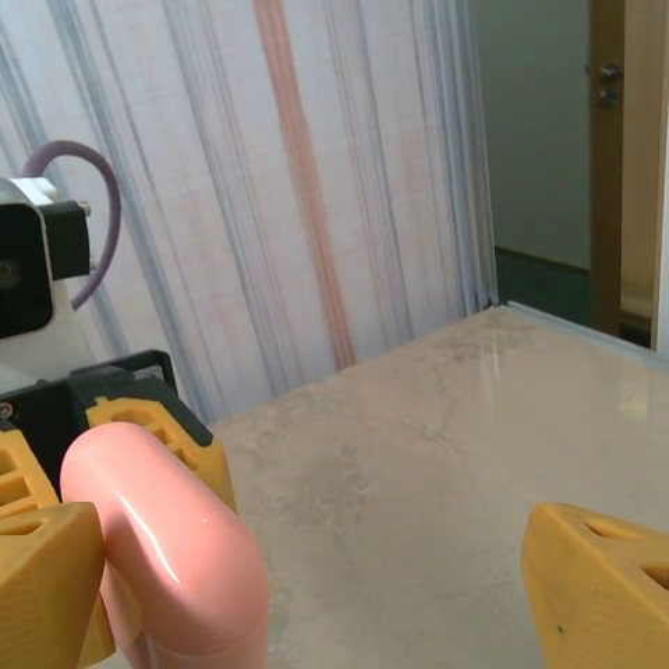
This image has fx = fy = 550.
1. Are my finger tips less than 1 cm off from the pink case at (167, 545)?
no
